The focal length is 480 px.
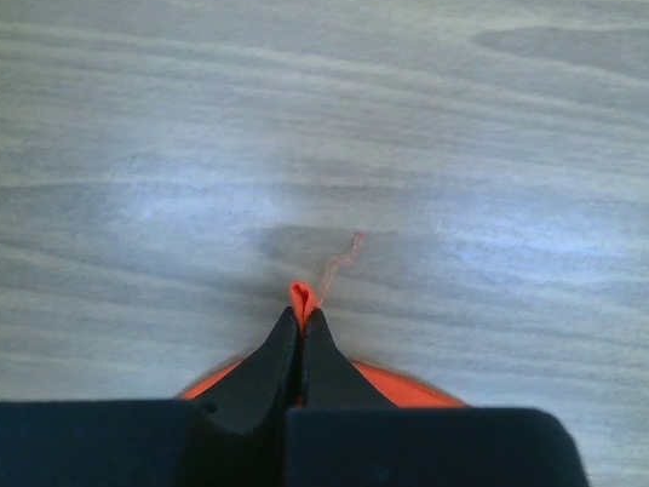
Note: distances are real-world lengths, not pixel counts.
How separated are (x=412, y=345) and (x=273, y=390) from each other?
8.1cm

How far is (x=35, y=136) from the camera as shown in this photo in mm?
146

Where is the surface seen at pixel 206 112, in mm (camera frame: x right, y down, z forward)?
(-36, -40, 145)

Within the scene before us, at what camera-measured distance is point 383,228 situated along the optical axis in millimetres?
149

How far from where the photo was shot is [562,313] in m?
0.15

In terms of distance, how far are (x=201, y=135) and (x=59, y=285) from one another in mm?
67

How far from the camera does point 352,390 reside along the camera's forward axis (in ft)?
0.27

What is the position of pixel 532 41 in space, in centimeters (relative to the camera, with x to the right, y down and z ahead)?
(6.2, -6.1, 14.4)

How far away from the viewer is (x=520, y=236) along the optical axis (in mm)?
150

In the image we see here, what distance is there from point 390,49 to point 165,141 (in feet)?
0.24

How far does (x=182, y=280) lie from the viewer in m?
0.15

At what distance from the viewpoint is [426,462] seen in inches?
1.19

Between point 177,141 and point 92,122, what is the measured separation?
0.03 meters

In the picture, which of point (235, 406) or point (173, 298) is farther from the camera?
point (173, 298)

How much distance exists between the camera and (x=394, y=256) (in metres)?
0.15

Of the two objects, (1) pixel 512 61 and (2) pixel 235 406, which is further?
(1) pixel 512 61

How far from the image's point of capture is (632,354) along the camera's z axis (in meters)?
0.15

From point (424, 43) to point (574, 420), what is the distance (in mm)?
132

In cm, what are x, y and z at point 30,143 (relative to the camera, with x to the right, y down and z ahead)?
(-9.1, -3.1, 14.6)

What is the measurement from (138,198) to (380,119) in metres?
0.08
